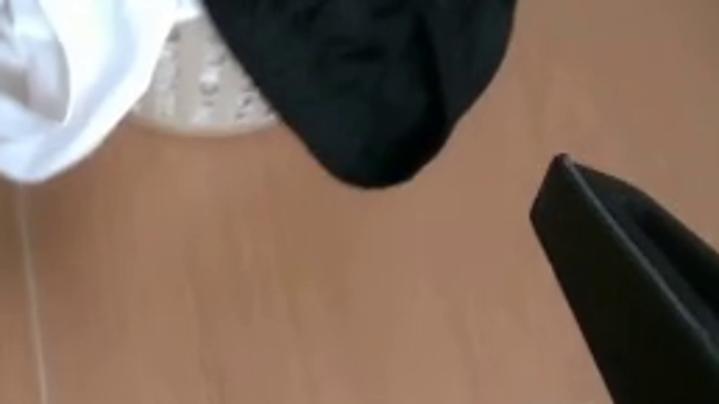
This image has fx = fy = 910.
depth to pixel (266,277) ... 84 centimetres
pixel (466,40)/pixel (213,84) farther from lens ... pixel (213,84)
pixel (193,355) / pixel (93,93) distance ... 34 centimetres
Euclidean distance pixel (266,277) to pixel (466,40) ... 35 centimetres
